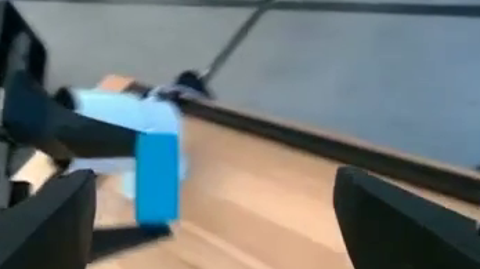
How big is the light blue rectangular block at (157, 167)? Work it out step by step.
Real size ≈ 3.5 cm
Edge pixels: (157, 134), (157, 224)
Size in pixels = 224 - 134 = 90 px
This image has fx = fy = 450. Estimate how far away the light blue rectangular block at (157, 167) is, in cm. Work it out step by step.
Distance = focal length · real size / size in pixels = 450 · 3.5 / 90 = 17.5 cm
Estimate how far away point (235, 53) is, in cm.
223.3
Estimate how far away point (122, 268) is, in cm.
57.3
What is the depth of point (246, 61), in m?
2.148
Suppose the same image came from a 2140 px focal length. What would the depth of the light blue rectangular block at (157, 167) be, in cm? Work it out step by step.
Distance = focal length · real size / size in pixels = 2140 · 3.5 / 90 = 83.2 cm
